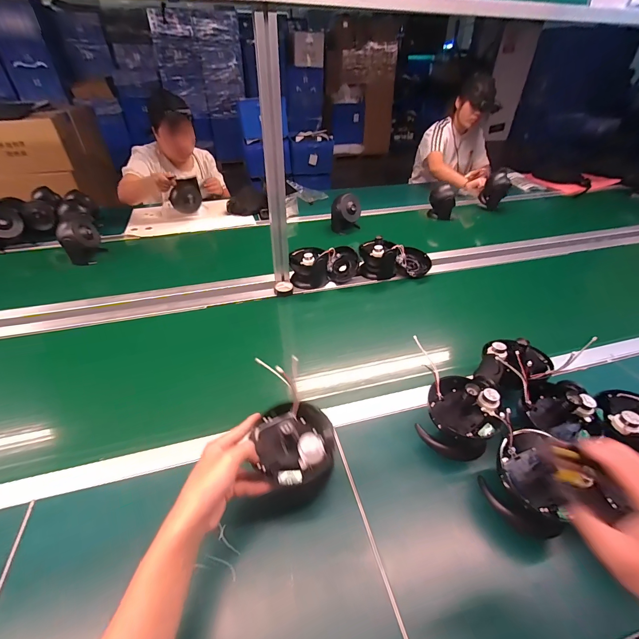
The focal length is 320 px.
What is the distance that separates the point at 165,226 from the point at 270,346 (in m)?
0.682

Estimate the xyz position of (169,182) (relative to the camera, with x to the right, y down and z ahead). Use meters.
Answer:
(-0.546, -0.497, 1.164)

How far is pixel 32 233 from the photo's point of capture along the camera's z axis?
112.3cm

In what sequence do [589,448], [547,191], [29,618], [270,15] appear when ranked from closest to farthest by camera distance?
[589,448] → [29,618] → [270,15] → [547,191]

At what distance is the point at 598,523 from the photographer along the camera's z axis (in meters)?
0.268

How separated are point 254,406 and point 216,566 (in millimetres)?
510

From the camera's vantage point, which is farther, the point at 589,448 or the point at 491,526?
the point at 491,526

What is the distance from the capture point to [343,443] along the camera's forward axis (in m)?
0.554

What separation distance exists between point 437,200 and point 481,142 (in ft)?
2.212

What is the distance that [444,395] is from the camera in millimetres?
547

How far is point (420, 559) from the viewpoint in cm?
41.8

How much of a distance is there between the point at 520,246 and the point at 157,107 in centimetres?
154.8

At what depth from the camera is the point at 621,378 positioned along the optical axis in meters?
0.669

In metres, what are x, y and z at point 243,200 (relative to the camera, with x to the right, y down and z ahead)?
(-0.311, -0.490, 1.317)

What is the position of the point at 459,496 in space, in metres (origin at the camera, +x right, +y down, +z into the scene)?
(0.208, 0.264, 0.478)

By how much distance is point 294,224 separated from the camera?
4.617 feet

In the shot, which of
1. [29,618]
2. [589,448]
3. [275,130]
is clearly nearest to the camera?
[589,448]

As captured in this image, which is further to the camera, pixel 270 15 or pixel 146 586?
pixel 270 15

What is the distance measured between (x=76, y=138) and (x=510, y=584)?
2943 millimetres

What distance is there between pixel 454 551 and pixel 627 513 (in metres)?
0.231

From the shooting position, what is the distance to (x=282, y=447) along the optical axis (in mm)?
459

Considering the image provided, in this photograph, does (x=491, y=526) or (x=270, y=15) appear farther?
(x=270, y=15)

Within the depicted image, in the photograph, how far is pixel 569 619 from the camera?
378mm
